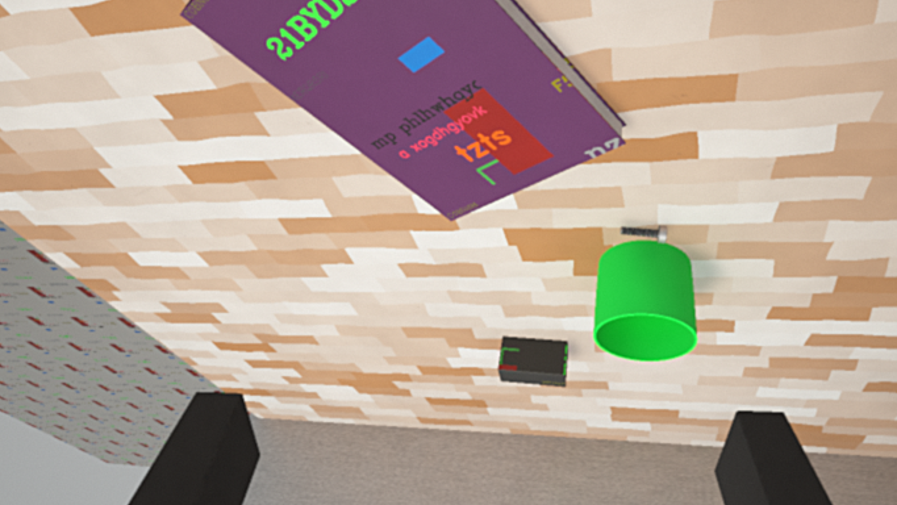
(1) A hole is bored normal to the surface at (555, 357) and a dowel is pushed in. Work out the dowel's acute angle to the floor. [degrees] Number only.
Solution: 0
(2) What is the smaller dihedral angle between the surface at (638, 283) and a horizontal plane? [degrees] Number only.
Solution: 89
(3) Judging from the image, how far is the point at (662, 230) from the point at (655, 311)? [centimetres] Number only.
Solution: 5
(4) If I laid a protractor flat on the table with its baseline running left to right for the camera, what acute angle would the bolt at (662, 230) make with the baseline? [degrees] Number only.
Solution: 5
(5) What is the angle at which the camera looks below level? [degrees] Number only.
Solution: 33
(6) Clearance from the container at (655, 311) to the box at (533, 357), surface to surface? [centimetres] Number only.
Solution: 10
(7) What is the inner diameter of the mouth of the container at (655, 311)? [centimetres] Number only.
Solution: 6
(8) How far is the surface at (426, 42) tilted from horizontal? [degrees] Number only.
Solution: 0
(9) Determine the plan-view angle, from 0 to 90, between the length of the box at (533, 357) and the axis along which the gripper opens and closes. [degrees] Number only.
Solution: 7
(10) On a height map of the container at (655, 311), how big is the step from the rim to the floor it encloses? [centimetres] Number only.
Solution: 5
